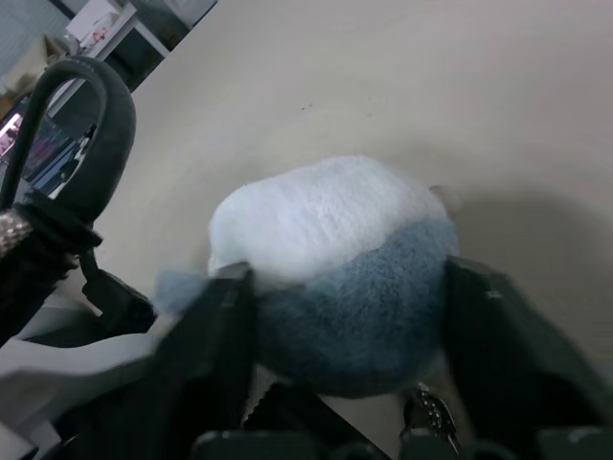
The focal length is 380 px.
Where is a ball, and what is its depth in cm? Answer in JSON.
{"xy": [334, 264], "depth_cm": 8.5}
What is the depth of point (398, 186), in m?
0.097
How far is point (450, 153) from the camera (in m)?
0.157
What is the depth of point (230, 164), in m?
0.272
